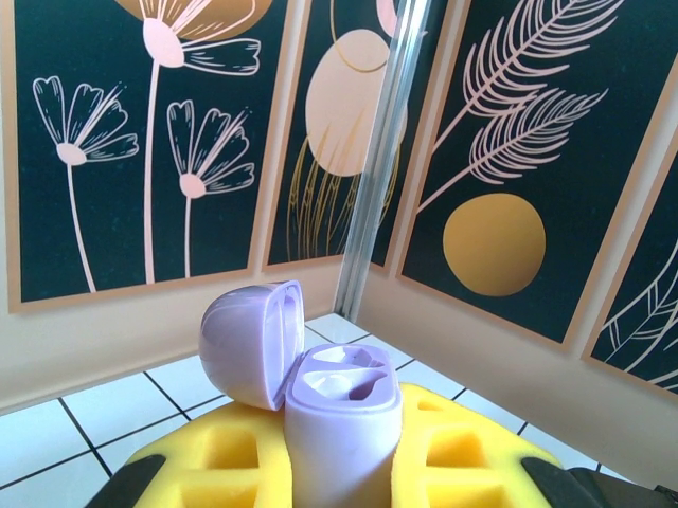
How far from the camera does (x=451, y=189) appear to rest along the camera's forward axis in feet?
2.478

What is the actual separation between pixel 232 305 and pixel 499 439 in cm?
4.9

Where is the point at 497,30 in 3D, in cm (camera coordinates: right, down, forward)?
(26.1, -36.8, 67.6)

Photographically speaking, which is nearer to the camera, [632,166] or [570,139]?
[632,166]

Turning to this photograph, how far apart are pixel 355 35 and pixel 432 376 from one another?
1.914ft

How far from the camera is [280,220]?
705 mm

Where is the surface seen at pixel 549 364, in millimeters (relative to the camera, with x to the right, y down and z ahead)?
(343, 175, 673)

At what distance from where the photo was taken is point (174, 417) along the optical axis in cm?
49.1

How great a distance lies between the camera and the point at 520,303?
69.6 centimetres

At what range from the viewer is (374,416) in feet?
0.210

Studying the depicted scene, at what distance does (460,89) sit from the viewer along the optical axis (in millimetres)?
726

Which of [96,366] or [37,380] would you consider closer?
[37,380]

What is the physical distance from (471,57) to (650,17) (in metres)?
0.244

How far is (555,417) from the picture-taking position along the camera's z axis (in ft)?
2.203

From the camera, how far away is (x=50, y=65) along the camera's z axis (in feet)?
1.320

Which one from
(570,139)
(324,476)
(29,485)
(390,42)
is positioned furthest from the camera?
(390,42)

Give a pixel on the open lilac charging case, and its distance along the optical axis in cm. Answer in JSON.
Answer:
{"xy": [341, 423], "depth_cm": 6.3}

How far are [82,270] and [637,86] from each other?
2.484ft
